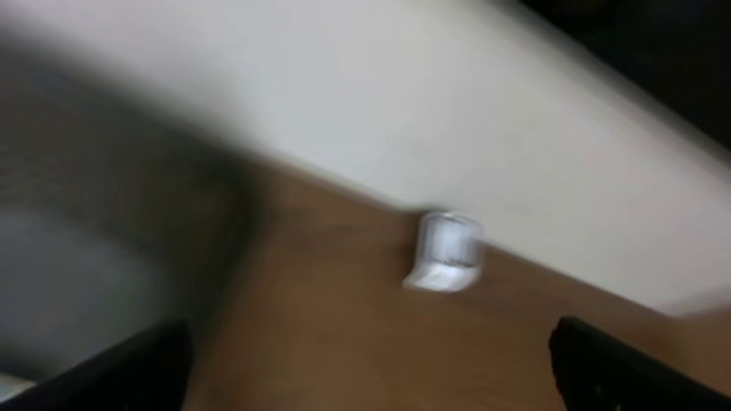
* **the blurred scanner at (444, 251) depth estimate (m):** 0.636
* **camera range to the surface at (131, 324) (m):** 0.422
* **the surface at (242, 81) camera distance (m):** 0.519
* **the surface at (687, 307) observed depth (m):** 0.963
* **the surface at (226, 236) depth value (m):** 0.542
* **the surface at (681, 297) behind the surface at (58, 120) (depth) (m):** 0.433
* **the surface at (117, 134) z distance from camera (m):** 0.516
